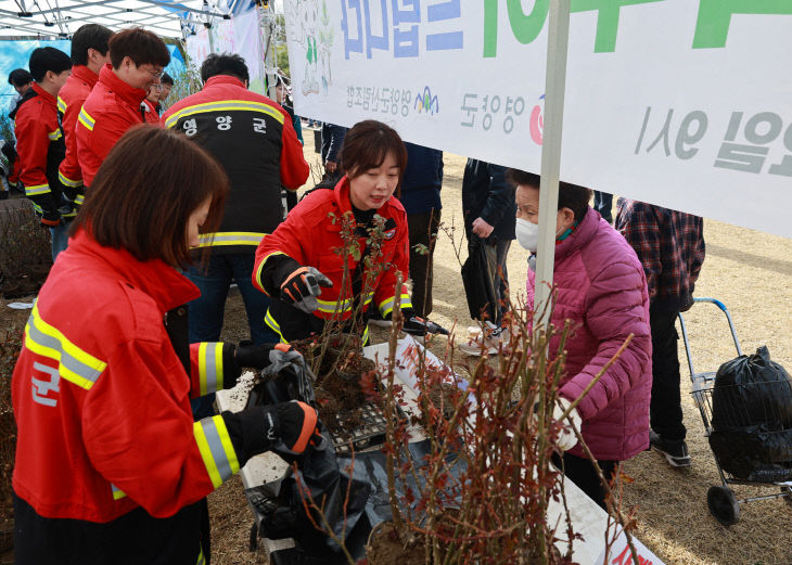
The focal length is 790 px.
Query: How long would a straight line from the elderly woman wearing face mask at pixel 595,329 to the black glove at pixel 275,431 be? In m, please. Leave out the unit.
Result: 1.08
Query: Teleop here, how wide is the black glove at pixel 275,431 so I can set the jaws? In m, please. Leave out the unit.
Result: 0.13
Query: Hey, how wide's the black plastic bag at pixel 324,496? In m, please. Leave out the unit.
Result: 0.32
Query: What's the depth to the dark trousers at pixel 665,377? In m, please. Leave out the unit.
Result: 3.70
